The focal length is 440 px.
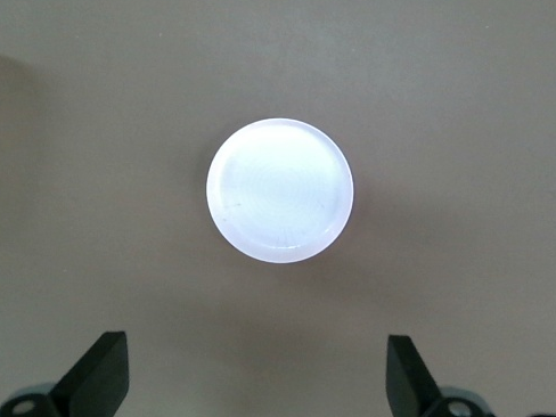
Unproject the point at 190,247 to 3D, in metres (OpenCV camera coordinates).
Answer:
(-0.117, 0.052, 0.602)

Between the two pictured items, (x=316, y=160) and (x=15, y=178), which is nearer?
(x=316, y=160)

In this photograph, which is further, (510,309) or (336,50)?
(510,309)

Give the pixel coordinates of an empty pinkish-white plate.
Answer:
(279, 191)

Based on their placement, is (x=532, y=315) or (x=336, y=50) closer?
(x=336, y=50)

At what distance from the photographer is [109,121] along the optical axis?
57.6 cm

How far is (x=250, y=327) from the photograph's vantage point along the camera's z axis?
0.617m

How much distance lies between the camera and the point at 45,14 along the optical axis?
0.555m

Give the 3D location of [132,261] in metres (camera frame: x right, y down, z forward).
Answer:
(-0.199, 0.072, 0.614)

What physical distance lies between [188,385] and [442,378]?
35.5 centimetres

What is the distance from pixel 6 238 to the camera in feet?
2.057

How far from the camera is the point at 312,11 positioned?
0.521 m

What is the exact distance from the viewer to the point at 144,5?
21.28 inches

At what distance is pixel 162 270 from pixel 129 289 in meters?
0.057

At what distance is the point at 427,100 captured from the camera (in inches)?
20.86

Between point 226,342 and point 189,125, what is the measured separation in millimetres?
301

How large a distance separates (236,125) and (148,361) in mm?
359

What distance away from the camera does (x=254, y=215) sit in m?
0.575
